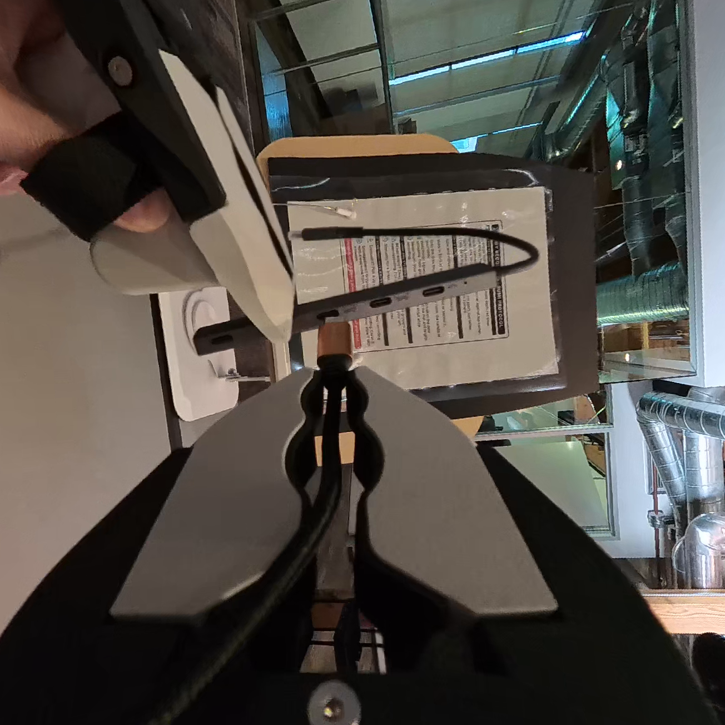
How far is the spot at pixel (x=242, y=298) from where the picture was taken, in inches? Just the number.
6.0
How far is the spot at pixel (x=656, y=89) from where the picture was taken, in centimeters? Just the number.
335.8
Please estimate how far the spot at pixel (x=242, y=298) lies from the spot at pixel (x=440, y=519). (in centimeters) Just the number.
10.4
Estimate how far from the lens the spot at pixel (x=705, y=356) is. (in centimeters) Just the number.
252.5
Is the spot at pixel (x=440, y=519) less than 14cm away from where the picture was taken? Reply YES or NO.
YES
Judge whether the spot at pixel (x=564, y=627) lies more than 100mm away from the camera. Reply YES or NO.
NO
